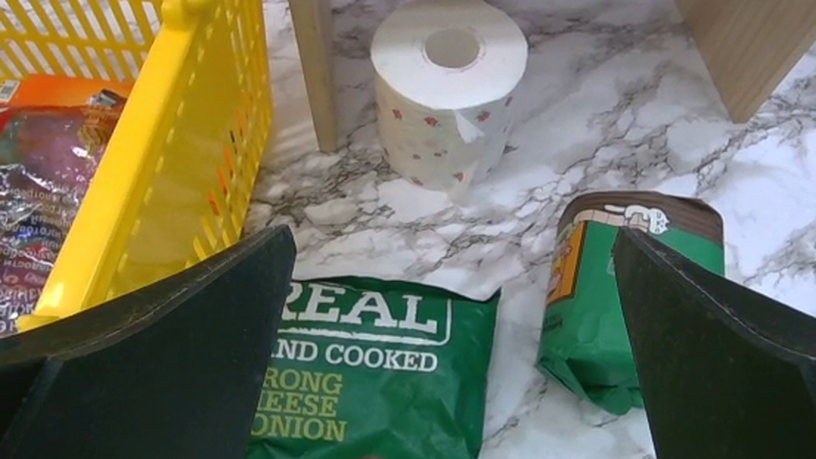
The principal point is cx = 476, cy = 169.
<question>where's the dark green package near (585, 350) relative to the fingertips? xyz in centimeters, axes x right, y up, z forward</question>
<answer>(6.8, -8.4, 17.9)</answer>
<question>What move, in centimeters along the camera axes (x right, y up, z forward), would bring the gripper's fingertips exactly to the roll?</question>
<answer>(-1.4, 10.1, 27.0)</answer>
